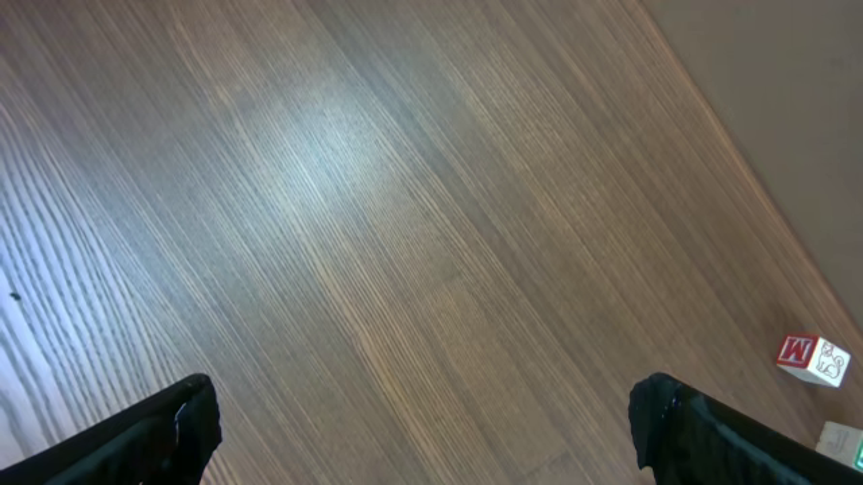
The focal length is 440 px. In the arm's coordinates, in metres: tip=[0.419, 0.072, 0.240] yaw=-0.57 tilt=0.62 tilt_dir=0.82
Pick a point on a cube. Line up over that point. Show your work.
Cube: pixel (811, 357)
Going straight down, the gripper lands at: (389, 334)
Error right in the picture ~ 0.336 m
Error up in the picture ~ -0.017 m
Picture right, in the arm's axes = (cos(yaw), sin(yaw)) = (cos(-0.57), sin(-0.57)) = (0.842, -0.540)
Picture up, in the arm's axes = (-sin(yaw), cos(yaw)) = (0.540, 0.842)
Move = error right * picture right + error up * picture up = 0.336 * (0.842, -0.540) + (-0.017) * (0.540, 0.842) = (0.274, -0.196) m
Goal = tip + move = (0.419, 0.072) + (0.274, -0.196) = (0.693, -0.124) m
Distance to move = sqrt(0.274**2 + (-0.196)**2) = 0.337 m
Already lined up (within 0.02 m)? 0.337 >= 0.02, so no
